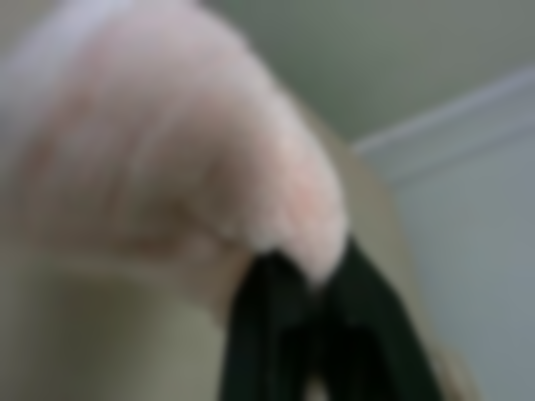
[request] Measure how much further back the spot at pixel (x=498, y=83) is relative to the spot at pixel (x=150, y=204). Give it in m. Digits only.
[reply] 0.831
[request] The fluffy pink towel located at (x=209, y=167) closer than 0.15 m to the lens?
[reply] Yes
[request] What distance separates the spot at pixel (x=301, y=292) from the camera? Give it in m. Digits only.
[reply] 0.062
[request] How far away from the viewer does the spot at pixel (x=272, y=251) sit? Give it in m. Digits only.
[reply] 0.065
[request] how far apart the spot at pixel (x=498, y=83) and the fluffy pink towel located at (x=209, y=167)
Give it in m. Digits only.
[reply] 1.120
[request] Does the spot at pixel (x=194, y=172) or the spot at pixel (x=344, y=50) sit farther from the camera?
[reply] spot at pixel (x=344, y=50)
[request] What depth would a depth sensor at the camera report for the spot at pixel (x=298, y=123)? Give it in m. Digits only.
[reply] 0.071
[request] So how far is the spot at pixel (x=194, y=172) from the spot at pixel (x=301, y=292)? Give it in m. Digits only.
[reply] 0.033
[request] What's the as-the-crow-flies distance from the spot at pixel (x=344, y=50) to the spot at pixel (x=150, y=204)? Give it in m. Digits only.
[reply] 0.889
